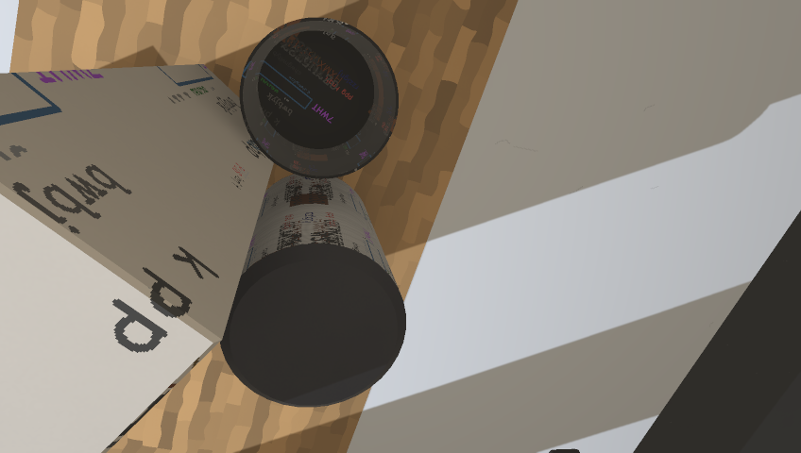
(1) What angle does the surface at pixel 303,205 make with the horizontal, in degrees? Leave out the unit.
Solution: 90
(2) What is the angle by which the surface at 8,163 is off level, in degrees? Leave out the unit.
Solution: 90
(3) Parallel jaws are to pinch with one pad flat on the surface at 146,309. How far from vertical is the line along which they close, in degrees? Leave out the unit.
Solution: 0
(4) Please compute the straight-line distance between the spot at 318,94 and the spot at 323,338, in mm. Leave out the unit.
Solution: 137
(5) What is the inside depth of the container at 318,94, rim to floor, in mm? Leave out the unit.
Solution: 66
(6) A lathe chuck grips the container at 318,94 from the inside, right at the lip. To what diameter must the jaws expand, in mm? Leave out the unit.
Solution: 60
